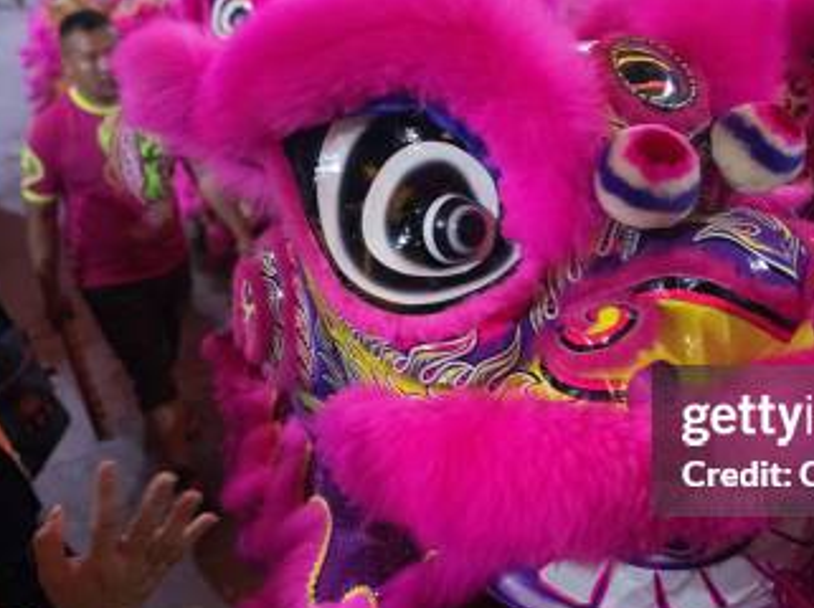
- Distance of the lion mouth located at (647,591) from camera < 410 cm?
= yes
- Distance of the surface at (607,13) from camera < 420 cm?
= yes
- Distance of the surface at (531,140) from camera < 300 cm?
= yes
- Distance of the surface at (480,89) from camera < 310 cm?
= yes
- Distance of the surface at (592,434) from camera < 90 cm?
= no
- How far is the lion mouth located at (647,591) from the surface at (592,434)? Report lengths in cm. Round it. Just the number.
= 21
